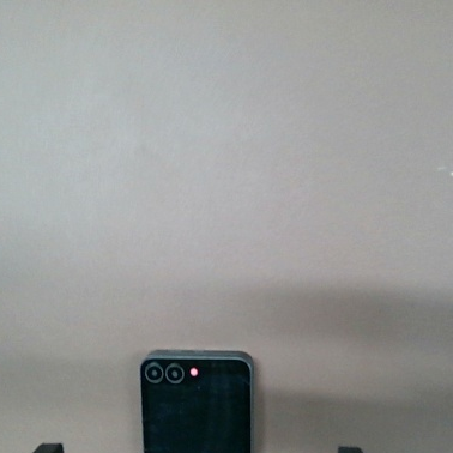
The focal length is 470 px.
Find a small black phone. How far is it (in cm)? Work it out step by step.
Position in the image: (198, 416)
Endpoints: (142, 413), (251, 415)
Span in the image = sqrt((251 - 142)^2 + (415 - 413)^2) = 109 px
True span: about 7.0 cm
Depth = focal length * true span / span in the image = 470 * 7.0 / 109 = 30.2 cm
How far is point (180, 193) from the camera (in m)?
0.290
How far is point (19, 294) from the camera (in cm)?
31.0
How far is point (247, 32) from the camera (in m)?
0.272
